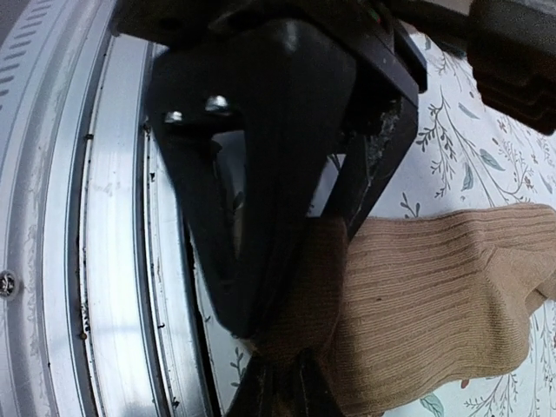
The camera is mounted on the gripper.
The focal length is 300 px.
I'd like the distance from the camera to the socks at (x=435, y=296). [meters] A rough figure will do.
0.12 m
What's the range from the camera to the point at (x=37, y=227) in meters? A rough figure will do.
0.09 m
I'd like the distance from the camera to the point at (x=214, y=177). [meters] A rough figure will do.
0.09 m
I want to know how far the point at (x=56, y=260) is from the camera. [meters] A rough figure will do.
0.09 m
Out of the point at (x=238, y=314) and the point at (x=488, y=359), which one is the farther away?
The point at (x=488, y=359)
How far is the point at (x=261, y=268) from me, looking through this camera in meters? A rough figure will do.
0.07 m
